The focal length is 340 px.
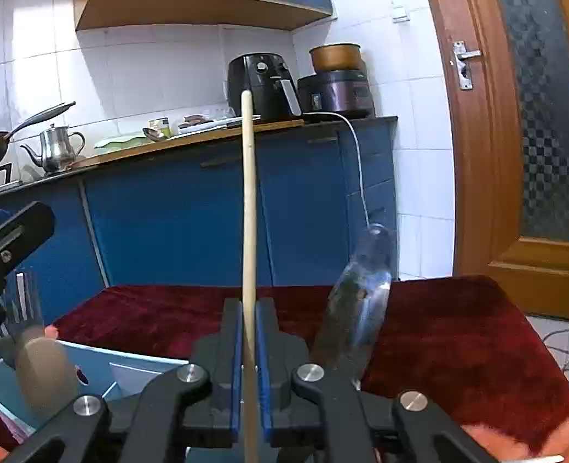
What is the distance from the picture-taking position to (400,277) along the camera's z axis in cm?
161.2

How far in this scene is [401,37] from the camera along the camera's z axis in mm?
1194

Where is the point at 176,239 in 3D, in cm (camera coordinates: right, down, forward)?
(-25.8, 2.0, 77.8)

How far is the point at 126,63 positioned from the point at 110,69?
2.80 inches

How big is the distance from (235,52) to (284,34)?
0.361 meters

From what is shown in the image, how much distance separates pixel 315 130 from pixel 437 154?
1.943 ft

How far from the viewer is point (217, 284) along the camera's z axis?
87.9 centimetres

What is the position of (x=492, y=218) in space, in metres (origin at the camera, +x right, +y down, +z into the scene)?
(0.803, -0.045, 1.111)

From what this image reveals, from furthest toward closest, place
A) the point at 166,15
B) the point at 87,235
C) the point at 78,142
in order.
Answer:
the point at 166,15 → the point at 78,142 → the point at 87,235

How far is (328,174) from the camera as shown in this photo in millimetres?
1125

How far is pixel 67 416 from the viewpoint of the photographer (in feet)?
0.192

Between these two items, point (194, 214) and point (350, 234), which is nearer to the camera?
point (194, 214)

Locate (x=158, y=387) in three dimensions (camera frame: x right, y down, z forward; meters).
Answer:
(-0.030, 0.039, 0.073)

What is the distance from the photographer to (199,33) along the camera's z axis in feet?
4.030

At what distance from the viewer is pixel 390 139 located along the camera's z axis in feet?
4.574

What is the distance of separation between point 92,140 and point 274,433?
1.219 m

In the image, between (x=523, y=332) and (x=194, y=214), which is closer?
(x=523, y=332)

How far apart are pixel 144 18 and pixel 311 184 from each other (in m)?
0.891

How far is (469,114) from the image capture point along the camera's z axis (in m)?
1.046

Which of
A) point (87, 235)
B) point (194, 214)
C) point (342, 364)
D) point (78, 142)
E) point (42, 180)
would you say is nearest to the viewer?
point (342, 364)

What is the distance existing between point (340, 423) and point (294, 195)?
3.203ft

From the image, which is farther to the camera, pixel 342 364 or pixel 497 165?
pixel 497 165

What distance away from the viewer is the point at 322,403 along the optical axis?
0.244 ft
